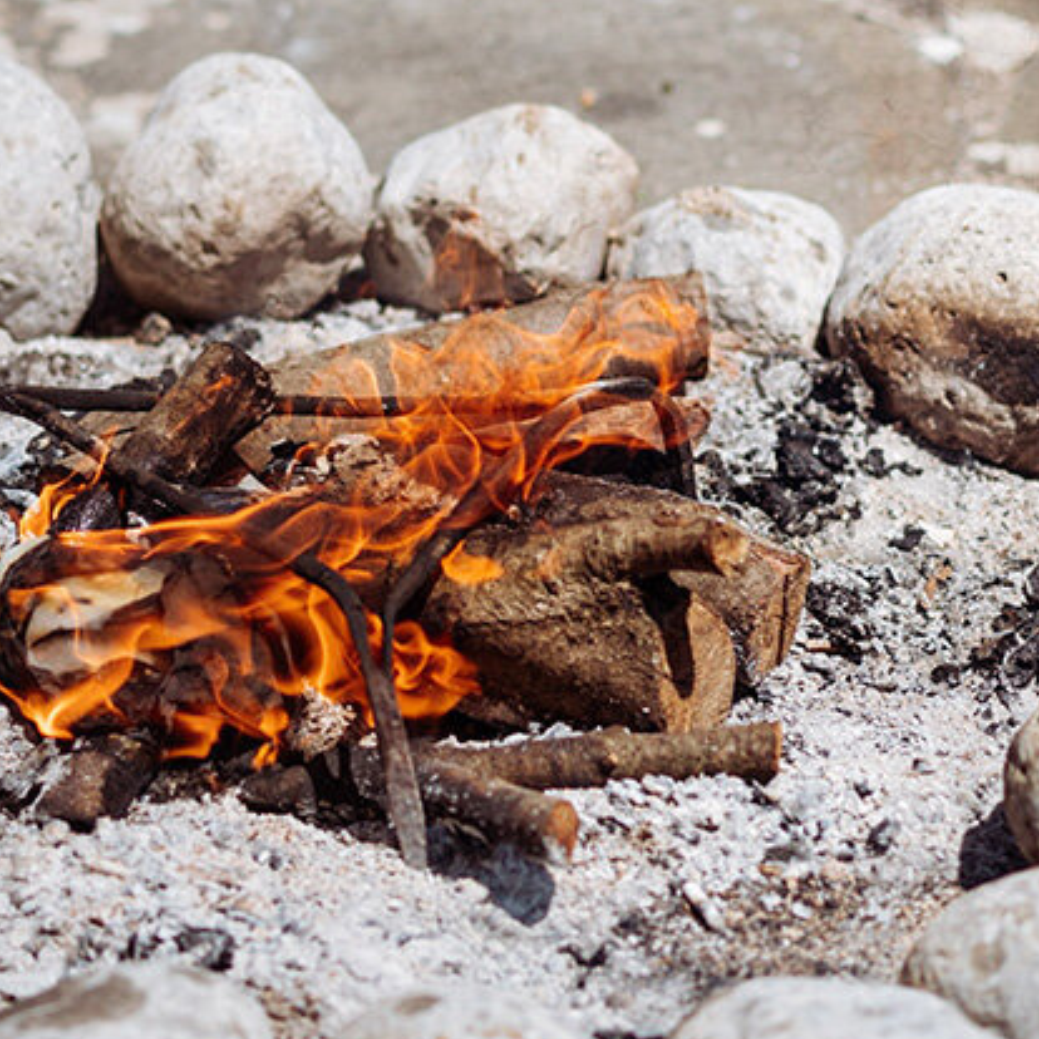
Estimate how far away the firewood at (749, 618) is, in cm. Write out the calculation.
Opposite edges: (681, 571), (752, 688)
True size ≈ 20.7 cm
Apparent size = sqrt((752 - 681)^2 + (688 - 571)^2) = 137 px
Focal length ≈ 1860 px
Depth = focal length * true size / apparent size = 1860 * 20.7 / 137 = 281.0 cm
